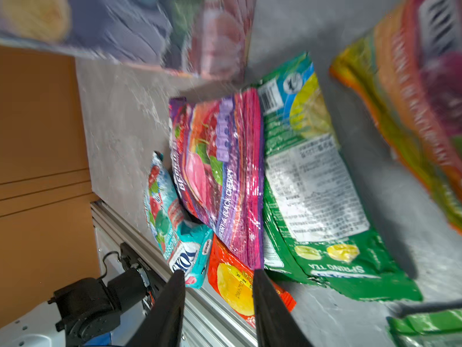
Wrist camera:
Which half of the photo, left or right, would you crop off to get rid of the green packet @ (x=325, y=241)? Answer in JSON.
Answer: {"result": "right"}
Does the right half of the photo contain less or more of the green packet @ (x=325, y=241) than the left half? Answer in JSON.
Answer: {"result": "more"}
